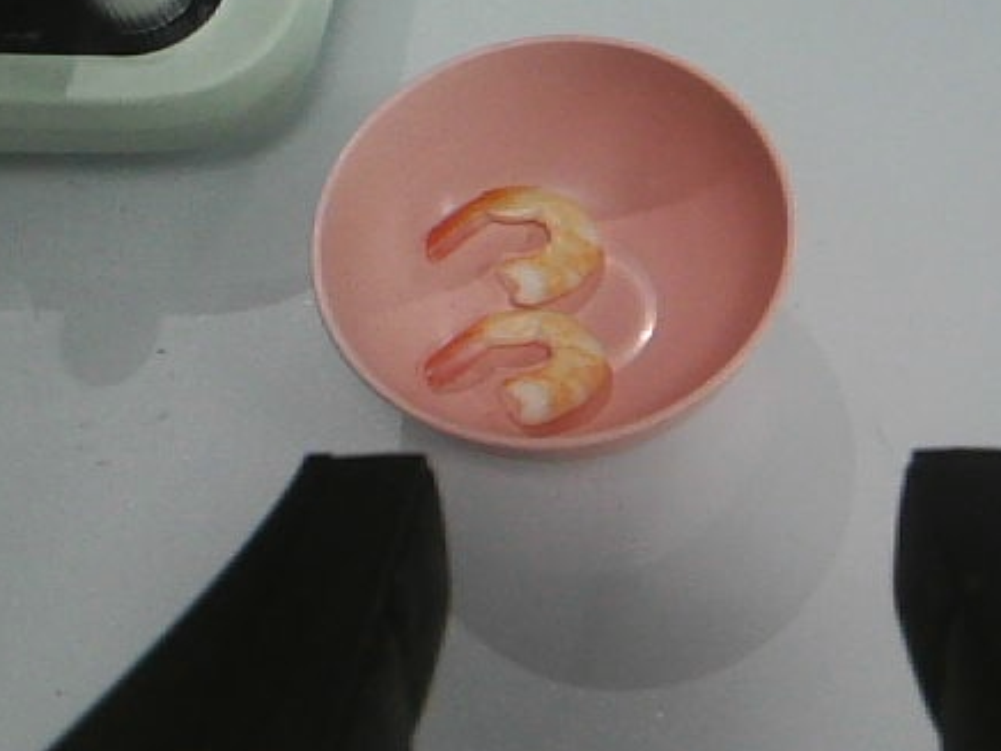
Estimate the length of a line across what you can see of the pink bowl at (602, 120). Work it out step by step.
Actual size ≈ 13.2 cm
Opposite edges: (315, 244), (790, 244)
Apparent size = 790 − 315 = 475 px
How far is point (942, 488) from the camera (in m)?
0.104
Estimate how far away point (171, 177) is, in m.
0.400
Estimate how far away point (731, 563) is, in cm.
32.6
